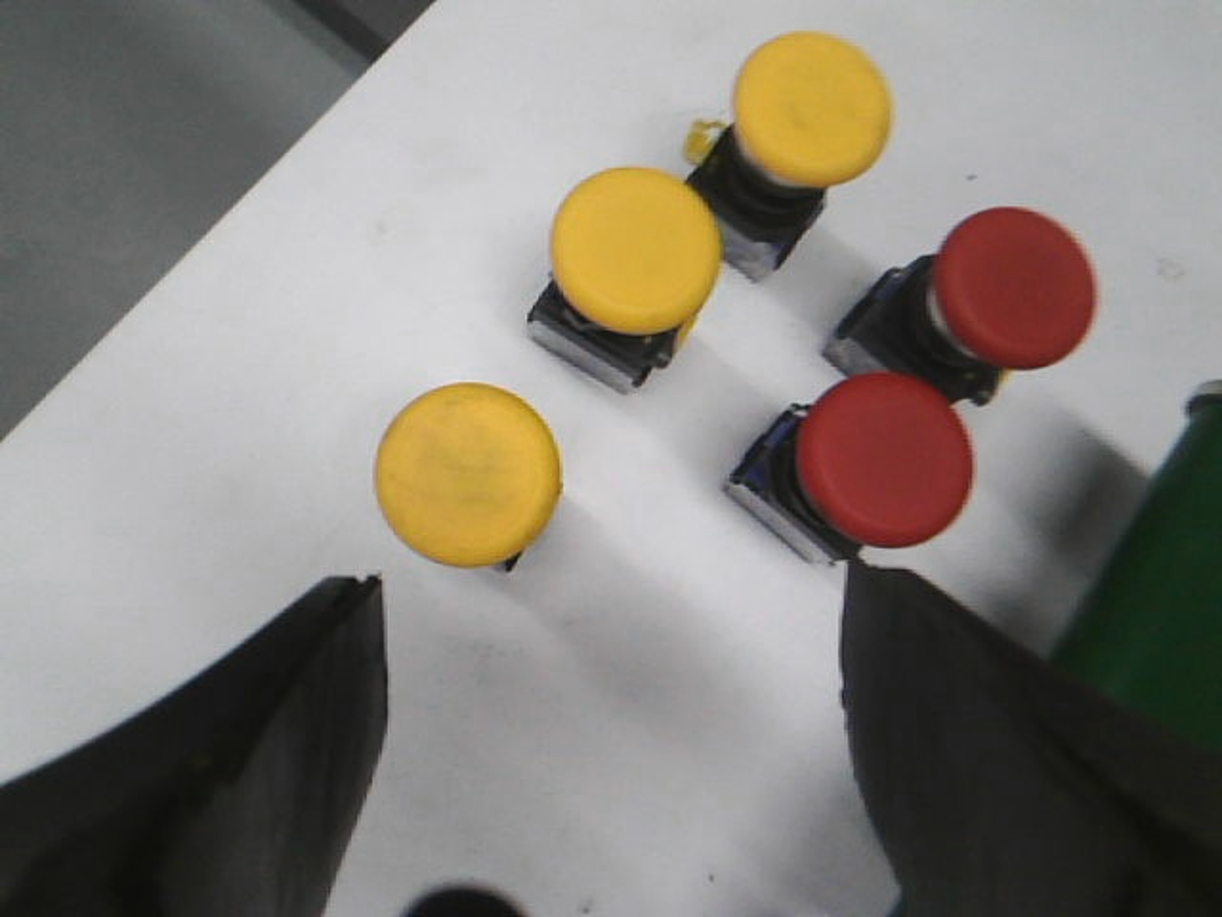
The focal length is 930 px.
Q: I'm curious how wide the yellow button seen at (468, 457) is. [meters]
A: ~0.037 meters
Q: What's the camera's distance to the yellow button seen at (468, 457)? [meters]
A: ~0.191 meters
